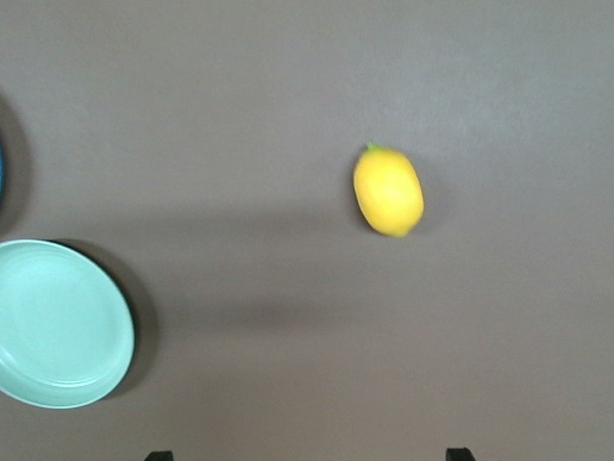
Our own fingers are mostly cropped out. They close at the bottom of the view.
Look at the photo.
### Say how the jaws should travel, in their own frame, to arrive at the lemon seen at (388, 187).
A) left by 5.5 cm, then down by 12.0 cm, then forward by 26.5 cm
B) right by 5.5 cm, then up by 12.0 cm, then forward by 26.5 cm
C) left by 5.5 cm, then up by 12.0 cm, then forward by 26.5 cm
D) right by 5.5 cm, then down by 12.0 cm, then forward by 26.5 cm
B

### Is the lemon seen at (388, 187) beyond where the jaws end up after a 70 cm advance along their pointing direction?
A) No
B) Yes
A

